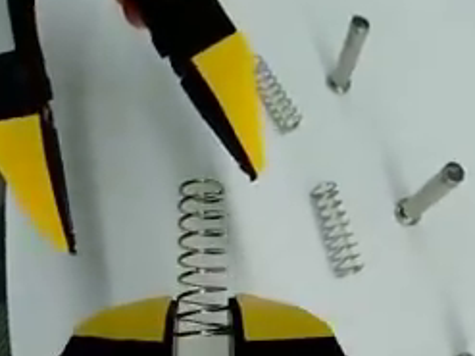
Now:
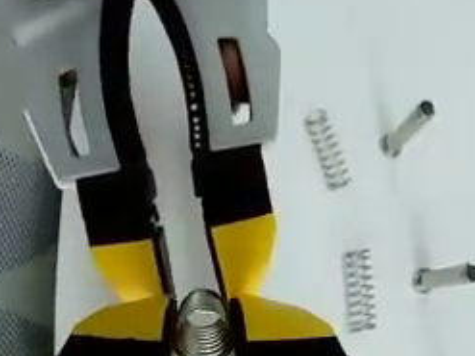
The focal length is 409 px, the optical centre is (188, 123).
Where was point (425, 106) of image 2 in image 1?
[358, 21]
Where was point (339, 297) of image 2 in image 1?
[315, 240]
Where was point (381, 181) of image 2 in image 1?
[336, 118]
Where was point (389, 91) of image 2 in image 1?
[328, 35]
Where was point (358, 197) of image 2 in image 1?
[314, 136]
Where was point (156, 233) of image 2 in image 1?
[64, 123]
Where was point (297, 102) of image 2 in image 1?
hidden
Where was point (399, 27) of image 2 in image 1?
out of view
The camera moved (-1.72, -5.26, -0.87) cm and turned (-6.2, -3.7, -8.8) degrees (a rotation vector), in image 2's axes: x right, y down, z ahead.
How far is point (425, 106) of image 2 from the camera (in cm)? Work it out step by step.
In image 1: (358, 21)
Lens distortion: too large to triangulate
Depth by eye: about 20.4 cm
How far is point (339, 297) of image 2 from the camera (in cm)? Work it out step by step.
In image 1: (315, 240)
Lens distortion: too large to triangulate
Depth by eye: about 21.8 cm
